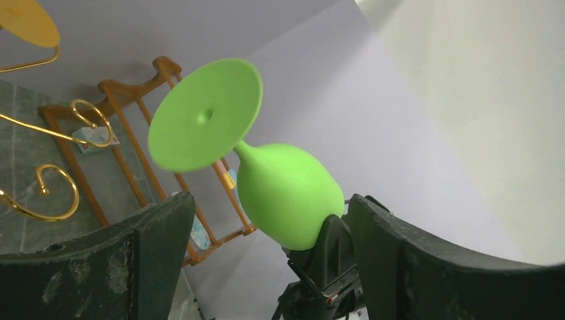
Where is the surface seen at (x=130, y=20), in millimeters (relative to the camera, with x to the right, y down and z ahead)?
(-341, -319, 641)

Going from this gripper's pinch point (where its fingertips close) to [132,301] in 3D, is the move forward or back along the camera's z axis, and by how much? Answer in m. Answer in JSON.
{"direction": "back", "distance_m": 0.061}

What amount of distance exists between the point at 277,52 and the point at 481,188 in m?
0.77

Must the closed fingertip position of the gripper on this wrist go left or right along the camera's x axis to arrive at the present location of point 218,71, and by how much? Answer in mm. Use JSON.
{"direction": "left", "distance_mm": 31}

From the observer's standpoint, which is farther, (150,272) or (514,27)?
(514,27)

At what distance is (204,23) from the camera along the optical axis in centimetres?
74.9

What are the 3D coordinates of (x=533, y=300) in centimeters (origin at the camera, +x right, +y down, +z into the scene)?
(3.8, 2.1, 4.3)

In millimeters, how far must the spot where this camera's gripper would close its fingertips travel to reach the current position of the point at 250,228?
568

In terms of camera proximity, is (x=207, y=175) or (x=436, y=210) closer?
(x=436, y=210)

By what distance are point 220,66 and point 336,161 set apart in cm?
74.0

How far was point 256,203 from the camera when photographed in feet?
0.71

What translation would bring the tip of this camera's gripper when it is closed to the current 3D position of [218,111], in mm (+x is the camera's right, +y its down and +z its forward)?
(-28, -45, 7)

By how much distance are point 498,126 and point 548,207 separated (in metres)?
0.27

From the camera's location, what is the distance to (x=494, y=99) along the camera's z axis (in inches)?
34.34

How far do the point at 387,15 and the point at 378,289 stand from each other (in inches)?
40.52

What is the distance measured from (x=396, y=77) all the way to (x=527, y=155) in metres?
0.45

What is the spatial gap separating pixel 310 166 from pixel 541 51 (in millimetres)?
1044

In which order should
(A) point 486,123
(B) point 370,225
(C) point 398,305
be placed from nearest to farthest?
(C) point 398,305, (B) point 370,225, (A) point 486,123

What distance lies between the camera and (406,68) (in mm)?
911

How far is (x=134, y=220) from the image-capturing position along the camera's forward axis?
10.1 cm

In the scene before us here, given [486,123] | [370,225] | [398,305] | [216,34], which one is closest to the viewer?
[398,305]

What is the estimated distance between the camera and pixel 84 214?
0.64 metres

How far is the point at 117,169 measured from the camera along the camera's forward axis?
0.81 meters

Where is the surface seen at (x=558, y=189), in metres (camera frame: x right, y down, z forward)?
(0.814, 0.082, 0.837)

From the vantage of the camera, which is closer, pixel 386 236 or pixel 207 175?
pixel 386 236

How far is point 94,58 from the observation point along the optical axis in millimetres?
686

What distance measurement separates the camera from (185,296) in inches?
32.39
